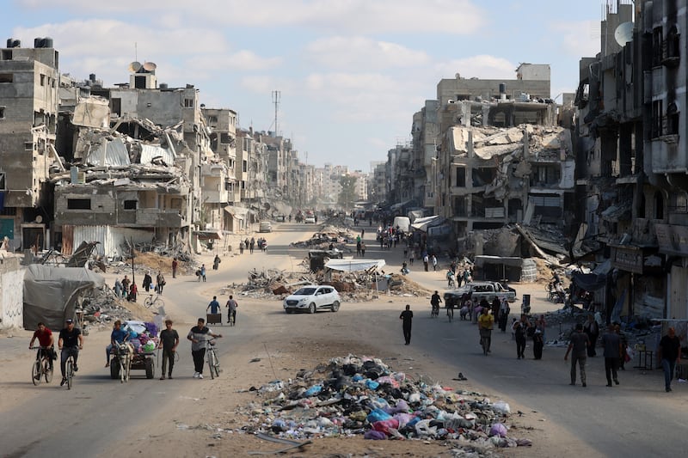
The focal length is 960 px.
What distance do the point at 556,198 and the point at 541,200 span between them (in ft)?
3.86

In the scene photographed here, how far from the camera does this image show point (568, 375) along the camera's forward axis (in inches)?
957

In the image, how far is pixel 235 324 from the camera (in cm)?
3906

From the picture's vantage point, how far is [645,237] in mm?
33812

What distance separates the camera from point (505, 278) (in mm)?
60406

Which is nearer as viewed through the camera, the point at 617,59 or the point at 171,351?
the point at 171,351

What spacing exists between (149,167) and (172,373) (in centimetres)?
5128

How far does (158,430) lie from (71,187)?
184ft

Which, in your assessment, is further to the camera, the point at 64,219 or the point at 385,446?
the point at 64,219

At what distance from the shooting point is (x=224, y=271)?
65.8 meters

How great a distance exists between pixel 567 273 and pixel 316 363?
3597 cm

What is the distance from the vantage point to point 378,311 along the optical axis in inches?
1773

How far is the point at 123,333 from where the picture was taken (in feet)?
72.4

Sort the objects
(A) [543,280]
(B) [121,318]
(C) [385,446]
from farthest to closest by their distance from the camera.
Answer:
(A) [543,280], (B) [121,318], (C) [385,446]

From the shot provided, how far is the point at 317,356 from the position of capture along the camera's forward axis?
27578 millimetres

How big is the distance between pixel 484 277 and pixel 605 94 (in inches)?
953

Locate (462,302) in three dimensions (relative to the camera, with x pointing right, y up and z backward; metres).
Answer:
(5.44, -3.40, -44.09)

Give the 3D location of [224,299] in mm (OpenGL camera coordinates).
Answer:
(-6202, -3672, -49906)

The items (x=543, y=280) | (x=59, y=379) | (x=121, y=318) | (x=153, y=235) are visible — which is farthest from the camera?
(x=153, y=235)

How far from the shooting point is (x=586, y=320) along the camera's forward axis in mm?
37438

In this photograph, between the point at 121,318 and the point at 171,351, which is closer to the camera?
the point at 171,351

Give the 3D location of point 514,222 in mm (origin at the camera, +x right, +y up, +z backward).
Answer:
(13158, 530, -73875)

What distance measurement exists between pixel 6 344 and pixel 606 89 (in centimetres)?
2519
